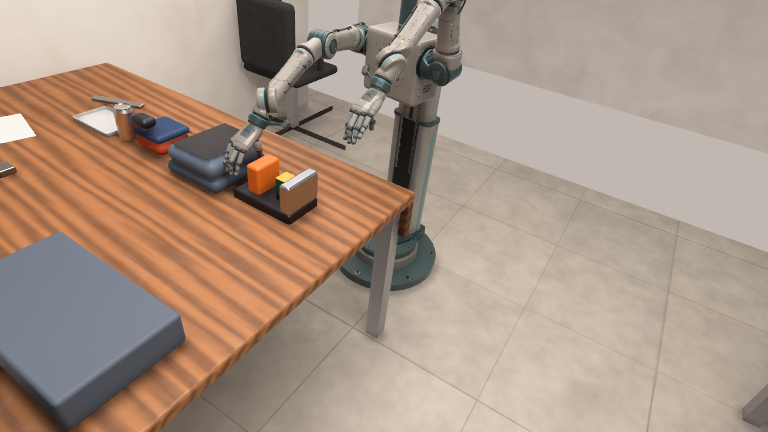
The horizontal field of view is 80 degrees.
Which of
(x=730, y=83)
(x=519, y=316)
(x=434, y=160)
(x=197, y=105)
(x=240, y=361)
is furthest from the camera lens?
(x=730, y=83)

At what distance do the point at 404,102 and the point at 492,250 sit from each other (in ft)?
3.74

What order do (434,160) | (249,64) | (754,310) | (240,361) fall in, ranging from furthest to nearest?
(434,160) → (249,64) → (754,310) → (240,361)

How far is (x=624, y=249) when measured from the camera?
8.769 ft

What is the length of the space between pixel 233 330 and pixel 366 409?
86.0 cm

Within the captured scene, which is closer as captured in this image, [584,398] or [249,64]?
[584,398]

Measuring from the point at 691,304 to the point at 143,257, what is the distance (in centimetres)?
252.9

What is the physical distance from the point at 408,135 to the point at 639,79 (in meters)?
3.29

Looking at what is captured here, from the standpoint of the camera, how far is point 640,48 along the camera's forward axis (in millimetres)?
4138

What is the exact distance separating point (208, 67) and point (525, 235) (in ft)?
7.23

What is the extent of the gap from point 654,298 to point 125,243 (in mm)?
2414

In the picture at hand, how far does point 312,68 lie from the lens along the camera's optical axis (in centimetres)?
303.9

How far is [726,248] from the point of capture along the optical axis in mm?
2782

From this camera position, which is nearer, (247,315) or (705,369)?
(247,315)

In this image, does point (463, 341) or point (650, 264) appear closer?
point (463, 341)

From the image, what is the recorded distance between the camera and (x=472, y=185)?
121.23 inches

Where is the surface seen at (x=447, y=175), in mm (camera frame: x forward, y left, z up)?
(3153, -440, 281)

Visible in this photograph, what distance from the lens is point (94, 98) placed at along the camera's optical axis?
6.216ft

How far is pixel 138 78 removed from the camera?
213.6 cm

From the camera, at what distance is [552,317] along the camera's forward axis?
2.18m

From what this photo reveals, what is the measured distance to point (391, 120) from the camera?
12.392 feet

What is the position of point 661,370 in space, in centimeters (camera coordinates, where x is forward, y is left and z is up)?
(199.6, -121.7, -67.8)

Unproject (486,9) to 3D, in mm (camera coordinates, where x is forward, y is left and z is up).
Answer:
(4695, -1058, 2131)
